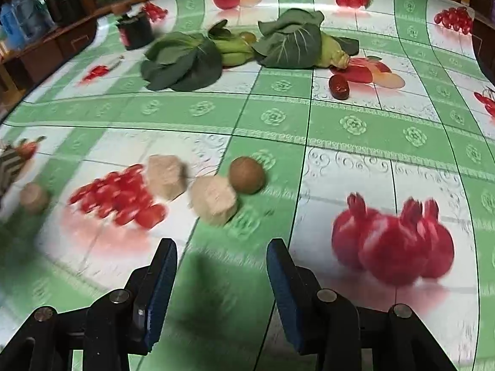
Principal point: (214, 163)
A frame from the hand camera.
- What are the camera-frame x, y, z coordinates of the pale rough chunk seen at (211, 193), in mm? The axes are x right, y down, z forward.
= -3, 8, 155
